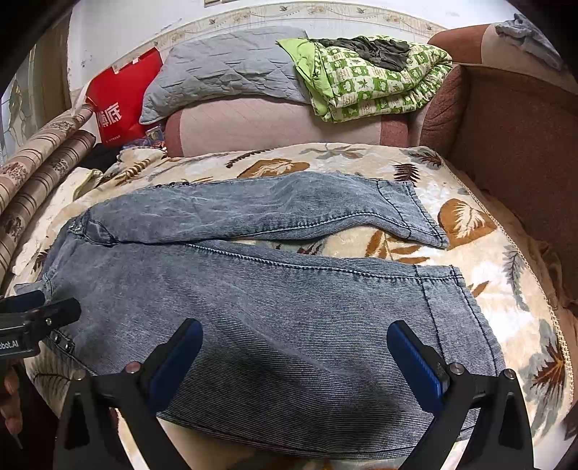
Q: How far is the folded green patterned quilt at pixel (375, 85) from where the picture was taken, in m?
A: Approx. 0.400 metres
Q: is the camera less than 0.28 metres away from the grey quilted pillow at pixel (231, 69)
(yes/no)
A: No
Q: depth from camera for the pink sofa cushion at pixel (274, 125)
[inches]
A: Approx. 21.7 inches
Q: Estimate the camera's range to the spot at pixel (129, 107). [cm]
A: Approx. 48.3 centimetres
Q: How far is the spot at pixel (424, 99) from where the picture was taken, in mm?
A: Approx. 437 millimetres
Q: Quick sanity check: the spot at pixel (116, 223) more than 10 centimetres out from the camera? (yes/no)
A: Yes
